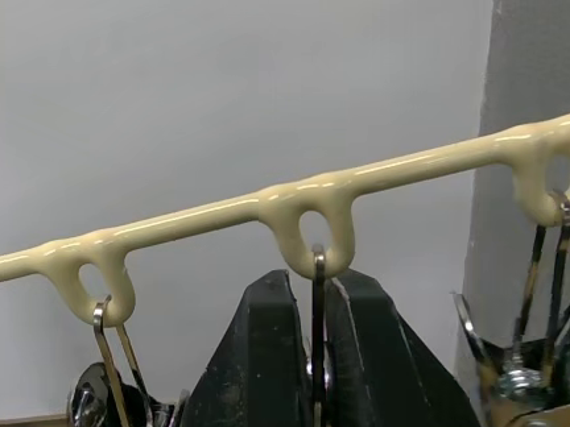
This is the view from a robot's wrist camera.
Say the depth of the point at (430, 390).
Answer: About 6.8 cm from the camera.
Please compare the point at (395, 320) and the point at (318, 191) and say which is nearer to the camera.
Answer: Should be the point at (395, 320).
From the camera's point of view, which is nearer: the point at (131, 237) or the point at (284, 369)?
Answer: It looks like the point at (284, 369) is nearer.
Looking at this photo, what's the depth of the point at (248, 318)?
Answer: Estimated at 8.0 cm.
Between the point at (430, 390) and the point at (228, 372), how far is it?
Answer: Close to 2.7 cm.
I'm wondering how far the point at (284, 369) is from the point at (248, 318).
Answer: I'd say 1.2 cm.
Guess how far the point at (228, 372) is from the lens.
Answer: I'd say 7.1 cm.
